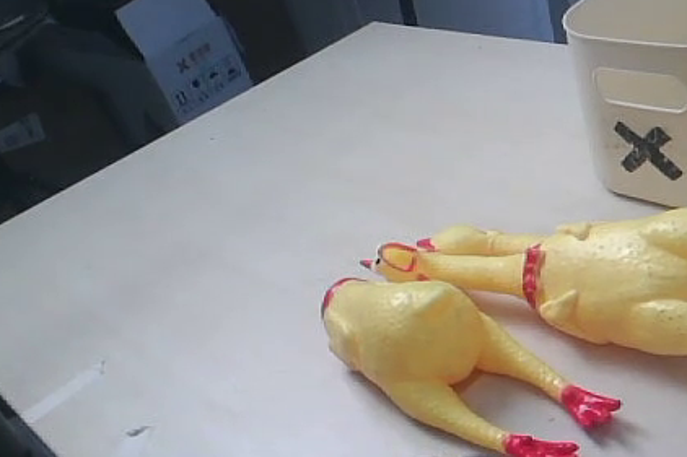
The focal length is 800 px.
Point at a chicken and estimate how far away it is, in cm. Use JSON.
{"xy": [415, 337], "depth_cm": 50.3}
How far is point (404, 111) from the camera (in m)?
0.931
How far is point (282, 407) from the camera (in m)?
0.568
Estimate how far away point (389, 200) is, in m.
0.772
